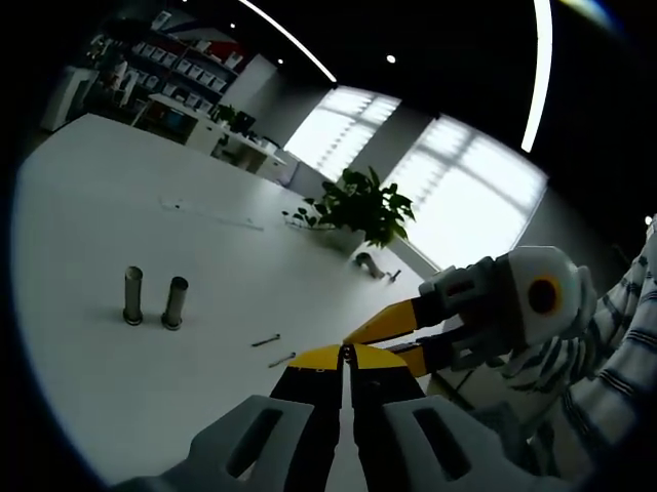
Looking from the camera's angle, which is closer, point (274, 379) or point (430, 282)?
point (430, 282)

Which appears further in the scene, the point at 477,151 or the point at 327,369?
the point at 477,151

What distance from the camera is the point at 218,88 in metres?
3.099

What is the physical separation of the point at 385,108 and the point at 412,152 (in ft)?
3.499

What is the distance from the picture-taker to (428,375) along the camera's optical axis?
44.9cm

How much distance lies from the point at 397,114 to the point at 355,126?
748mm

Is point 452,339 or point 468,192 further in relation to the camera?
point 468,192

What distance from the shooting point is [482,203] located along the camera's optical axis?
2.091 m

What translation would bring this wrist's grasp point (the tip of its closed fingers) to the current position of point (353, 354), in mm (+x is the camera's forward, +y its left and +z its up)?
(-9, -2, 4)

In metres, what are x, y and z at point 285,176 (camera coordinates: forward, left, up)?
(3.600, 1.008, 1.320)

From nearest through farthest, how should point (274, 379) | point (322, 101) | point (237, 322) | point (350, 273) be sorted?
1. point (274, 379)
2. point (237, 322)
3. point (350, 273)
4. point (322, 101)

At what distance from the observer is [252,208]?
0.640m

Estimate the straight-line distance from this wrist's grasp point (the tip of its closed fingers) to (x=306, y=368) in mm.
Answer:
38

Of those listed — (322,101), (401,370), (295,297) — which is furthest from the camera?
(322,101)

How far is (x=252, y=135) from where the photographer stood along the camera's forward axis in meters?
3.050

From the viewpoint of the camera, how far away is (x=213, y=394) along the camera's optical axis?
0.500 feet

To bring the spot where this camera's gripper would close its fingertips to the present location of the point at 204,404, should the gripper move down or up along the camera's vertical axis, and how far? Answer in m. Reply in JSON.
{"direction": "down", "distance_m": 0.087}

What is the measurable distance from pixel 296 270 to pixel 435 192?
2.377 metres

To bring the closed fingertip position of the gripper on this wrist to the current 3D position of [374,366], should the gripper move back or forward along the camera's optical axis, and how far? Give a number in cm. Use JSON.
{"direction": "back", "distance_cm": 2.8}

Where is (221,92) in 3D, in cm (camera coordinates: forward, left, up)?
(323.0, 264.8, 345.5)

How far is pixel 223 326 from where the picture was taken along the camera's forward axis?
23.7 cm

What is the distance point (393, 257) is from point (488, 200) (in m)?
1.435

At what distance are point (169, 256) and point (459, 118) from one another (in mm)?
3234

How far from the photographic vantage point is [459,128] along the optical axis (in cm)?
227.1

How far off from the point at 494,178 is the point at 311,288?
2595mm

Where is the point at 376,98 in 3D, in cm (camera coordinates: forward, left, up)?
(301.2, -56.4, 259.4)

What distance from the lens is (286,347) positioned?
283mm
